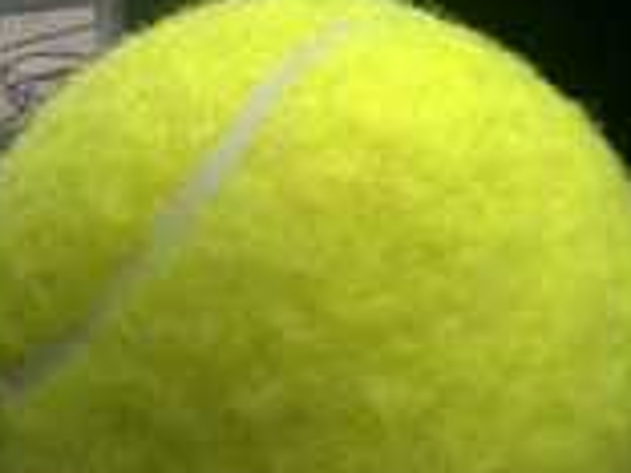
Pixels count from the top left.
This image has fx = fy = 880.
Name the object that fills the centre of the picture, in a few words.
A yellow tennis ball

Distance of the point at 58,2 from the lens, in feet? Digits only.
6.9

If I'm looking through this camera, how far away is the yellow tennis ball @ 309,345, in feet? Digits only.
0.2

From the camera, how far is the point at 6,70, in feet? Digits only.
7.7

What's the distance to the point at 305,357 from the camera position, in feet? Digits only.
0.2

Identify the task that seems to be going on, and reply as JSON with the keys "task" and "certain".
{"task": "possibly approaching or picking up a tennis ball", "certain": false}

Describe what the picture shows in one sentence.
A very close view of a fuzzy yellow tennis ball with a pale grey curved seam, against a dark background with a pale surface bearing dark curved lines at the upper left.

